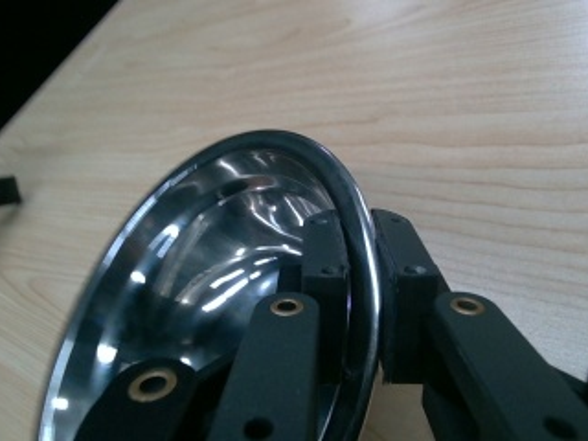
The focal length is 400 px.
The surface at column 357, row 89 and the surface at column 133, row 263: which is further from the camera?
surface at column 357, row 89
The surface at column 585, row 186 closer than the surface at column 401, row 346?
No
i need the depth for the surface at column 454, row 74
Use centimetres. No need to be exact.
19
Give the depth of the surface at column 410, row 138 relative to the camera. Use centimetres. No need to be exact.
18
